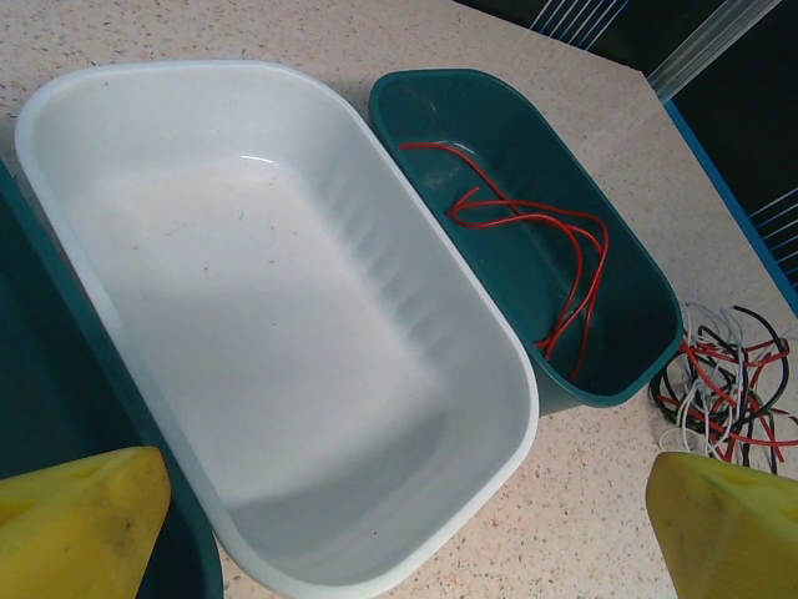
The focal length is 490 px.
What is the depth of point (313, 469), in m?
0.233
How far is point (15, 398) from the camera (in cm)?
19.1
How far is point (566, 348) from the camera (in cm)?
35.5
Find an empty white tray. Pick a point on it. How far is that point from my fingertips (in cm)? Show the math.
Where the fingertips would meet: pixel (405, 477), depth ≈ 9.3 cm
Empty white tray: pixel (75, 112), depth ≈ 20.8 cm
Forward = object depth - fingertip depth = 20.8 - 9.3 = 11.5 cm
Right of the fingertips ≈ -14.1 cm
Down from the fingertips ≈ -11.5 cm
Distance = √(forward² + right² + down²) = √(11.5² + (-14.1)² + (-11.5)²) = 21.5 cm
